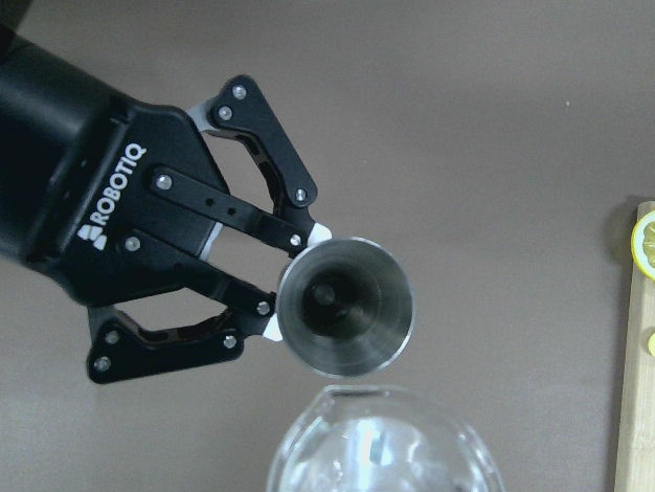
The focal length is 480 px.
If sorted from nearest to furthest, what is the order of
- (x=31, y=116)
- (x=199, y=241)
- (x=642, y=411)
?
(x=31, y=116), (x=199, y=241), (x=642, y=411)

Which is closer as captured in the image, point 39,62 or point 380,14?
point 39,62

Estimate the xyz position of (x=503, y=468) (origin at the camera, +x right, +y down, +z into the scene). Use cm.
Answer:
(14.1, 17.8, 38.7)

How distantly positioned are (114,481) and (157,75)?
0.335 m

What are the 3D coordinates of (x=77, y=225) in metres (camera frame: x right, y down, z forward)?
(-0.085, -0.007, 0.165)

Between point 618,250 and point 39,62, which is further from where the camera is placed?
point 618,250

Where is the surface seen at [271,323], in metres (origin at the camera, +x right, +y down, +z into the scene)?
(-0.023, 0.032, 0.197)

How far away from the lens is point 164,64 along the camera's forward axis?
1.338 feet

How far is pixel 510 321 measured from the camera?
0.393m

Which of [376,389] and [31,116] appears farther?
[376,389]

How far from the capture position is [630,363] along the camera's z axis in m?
0.380

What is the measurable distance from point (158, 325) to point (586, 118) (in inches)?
15.44

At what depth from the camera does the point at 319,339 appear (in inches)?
7.84

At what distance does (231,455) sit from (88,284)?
0.269 metres

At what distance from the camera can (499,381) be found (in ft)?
1.281

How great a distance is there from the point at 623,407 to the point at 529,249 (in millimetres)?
144

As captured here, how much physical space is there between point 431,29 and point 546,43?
9.7 cm

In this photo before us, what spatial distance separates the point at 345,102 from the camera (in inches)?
15.92

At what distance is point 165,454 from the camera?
391mm

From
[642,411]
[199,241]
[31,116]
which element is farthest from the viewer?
[642,411]

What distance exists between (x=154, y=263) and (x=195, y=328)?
0.120 ft

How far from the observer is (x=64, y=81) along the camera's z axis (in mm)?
150

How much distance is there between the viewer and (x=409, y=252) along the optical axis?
0.397m
